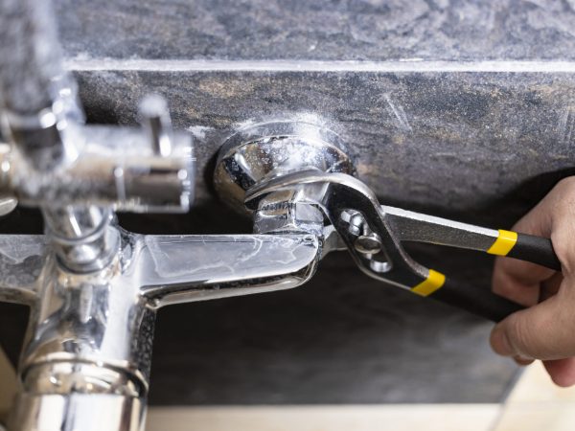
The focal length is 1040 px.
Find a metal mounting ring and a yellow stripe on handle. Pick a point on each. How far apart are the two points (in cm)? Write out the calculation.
Metal mounting ring: at (276, 156), depth ≈ 46.6 cm
Yellow stripe on handle: at (429, 283), depth ≈ 50.2 cm
Difference across the image ≈ 9.5 cm
Depth difference = 50.2 − 46.6 = 3.6 cm
Straight-line distance = √(difference across the image² + depth difference²) = √(9.5² + 3.6²) = 10.2 cm
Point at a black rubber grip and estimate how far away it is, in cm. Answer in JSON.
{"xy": [475, 301], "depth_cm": 52.7}
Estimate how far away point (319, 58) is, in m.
0.442
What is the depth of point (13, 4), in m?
0.331
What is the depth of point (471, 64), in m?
0.443
